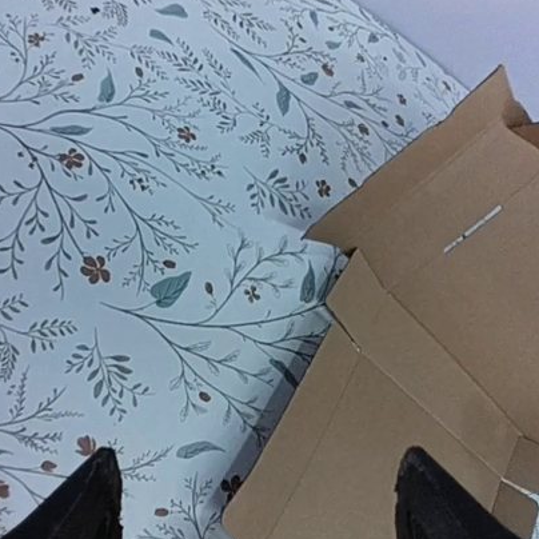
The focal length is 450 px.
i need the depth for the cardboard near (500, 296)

34.8 cm

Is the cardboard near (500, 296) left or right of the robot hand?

right

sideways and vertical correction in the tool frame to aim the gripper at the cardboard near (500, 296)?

20.5 cm right, then 10.3 cm down

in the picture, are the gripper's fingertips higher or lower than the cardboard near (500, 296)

lower

